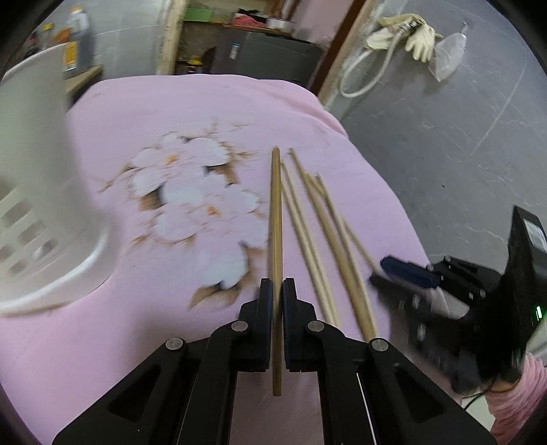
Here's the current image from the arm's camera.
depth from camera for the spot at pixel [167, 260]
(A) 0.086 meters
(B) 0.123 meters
B

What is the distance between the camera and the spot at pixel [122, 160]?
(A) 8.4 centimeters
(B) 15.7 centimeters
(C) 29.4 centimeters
B

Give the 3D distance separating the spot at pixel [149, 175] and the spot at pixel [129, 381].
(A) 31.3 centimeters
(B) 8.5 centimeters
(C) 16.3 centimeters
C

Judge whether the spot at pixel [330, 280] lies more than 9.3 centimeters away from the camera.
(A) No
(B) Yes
B

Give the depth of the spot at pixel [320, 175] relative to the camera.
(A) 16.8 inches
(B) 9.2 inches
B

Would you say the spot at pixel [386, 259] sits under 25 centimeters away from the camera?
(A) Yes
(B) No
A

